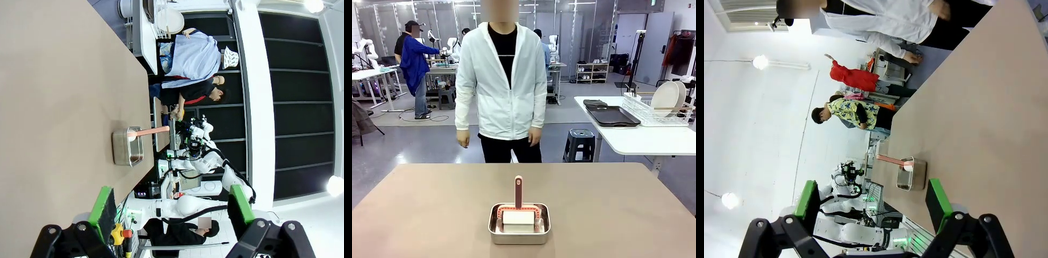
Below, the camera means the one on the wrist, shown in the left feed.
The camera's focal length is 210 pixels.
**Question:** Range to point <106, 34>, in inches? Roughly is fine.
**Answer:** Approximately 24 inches.

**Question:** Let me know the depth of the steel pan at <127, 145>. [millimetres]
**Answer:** Approximately 598 millimetres.

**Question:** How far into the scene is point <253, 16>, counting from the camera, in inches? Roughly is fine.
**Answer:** Approximately 165 inches.

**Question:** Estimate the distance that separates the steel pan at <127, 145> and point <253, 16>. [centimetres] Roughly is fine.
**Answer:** Approximately 501 centimetres.

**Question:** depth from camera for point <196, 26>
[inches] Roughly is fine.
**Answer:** Approximately 182 inches.

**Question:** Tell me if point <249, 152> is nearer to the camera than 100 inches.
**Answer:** No.

